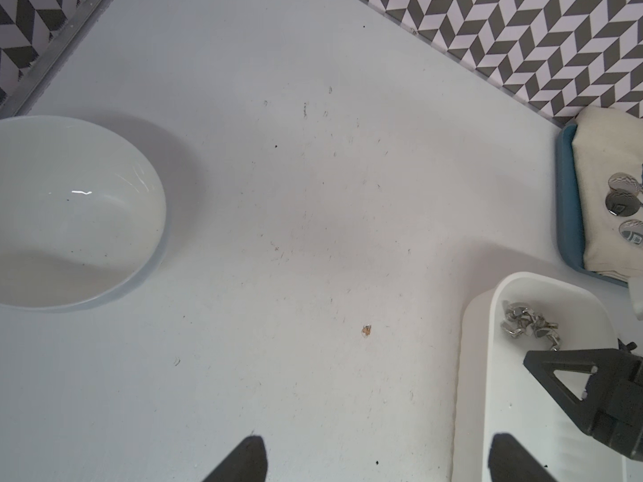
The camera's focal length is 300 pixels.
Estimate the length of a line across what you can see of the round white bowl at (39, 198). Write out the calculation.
True size ≈ 12.7 cm
Edge pixels: (38, 116), (38, 308)
Apparent size = 308 − 116 = 192 px
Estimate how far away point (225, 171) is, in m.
0.301
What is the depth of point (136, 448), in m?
0.229
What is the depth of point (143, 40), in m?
0.308
